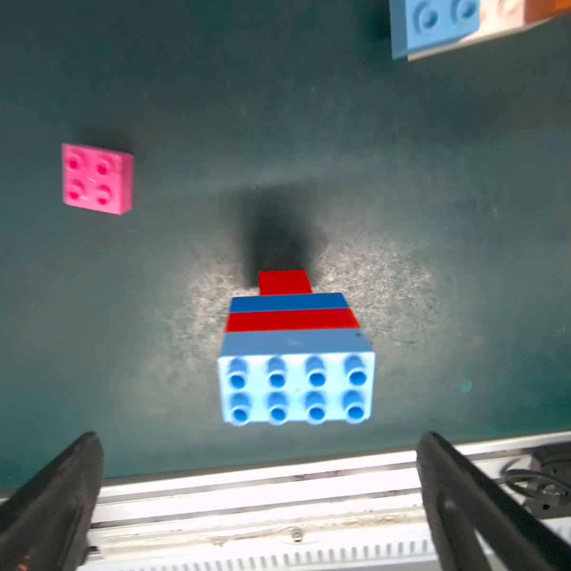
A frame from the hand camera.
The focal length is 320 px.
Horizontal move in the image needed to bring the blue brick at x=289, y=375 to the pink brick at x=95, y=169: left.
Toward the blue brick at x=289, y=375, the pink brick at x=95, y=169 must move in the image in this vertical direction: down.
